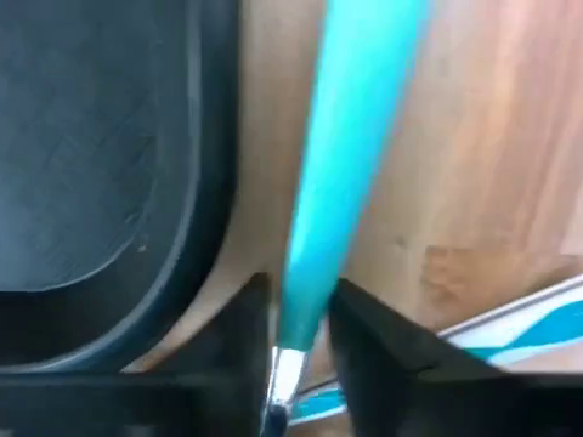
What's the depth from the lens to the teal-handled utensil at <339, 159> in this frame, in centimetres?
8.0 centimetres
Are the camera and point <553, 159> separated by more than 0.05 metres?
yes
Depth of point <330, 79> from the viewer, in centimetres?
7.5 centimetres
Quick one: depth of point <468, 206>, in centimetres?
9.8 centimetres
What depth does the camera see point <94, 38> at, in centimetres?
8.6 centimetres
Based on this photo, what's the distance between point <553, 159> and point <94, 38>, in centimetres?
10.9 centimetres
